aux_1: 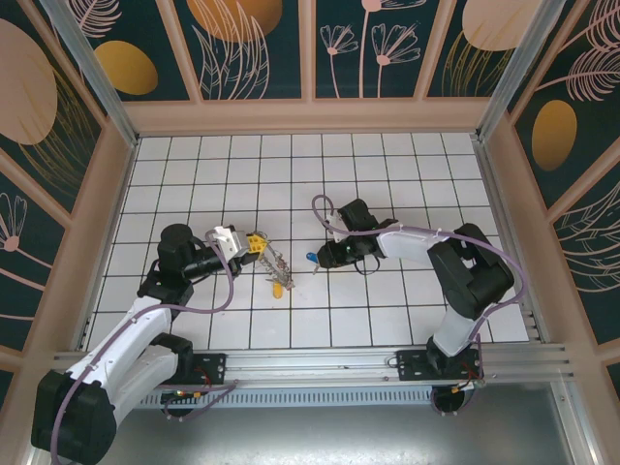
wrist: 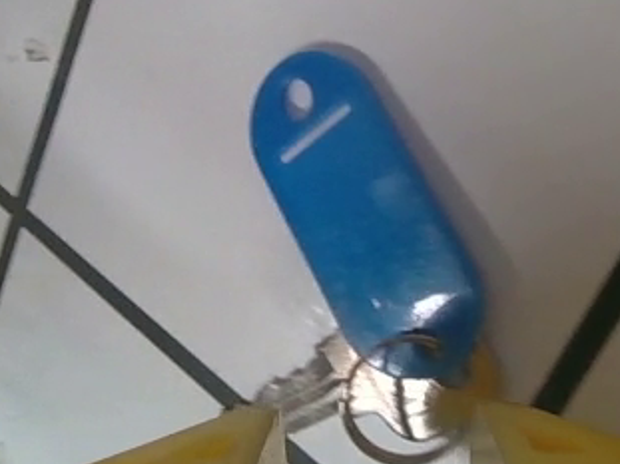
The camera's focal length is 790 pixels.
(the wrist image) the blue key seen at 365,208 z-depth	108 mm
